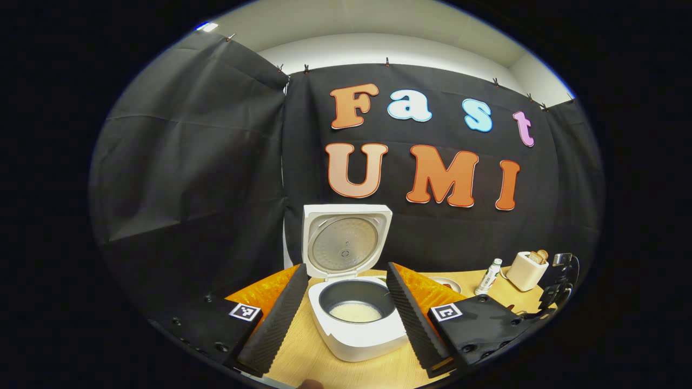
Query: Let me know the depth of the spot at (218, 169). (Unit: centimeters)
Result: 55.6
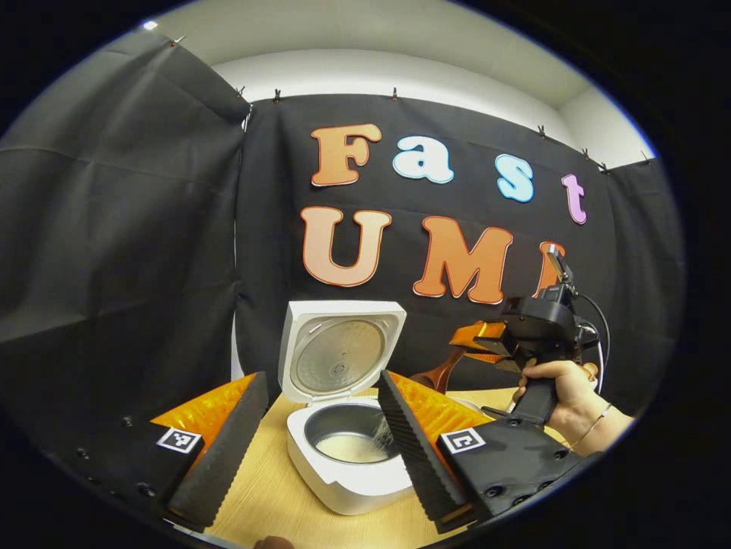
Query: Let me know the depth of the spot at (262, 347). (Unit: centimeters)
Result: 89.9
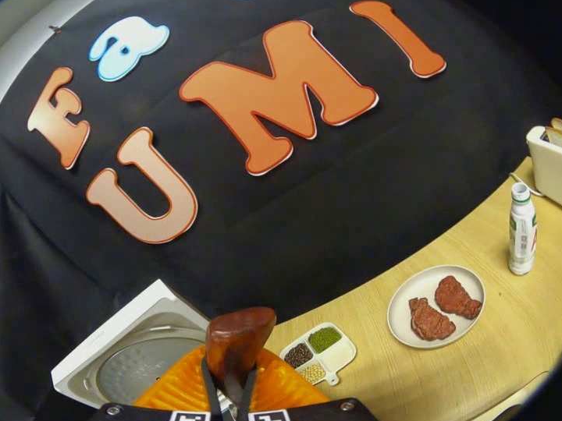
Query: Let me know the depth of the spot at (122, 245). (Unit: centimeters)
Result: 64.4
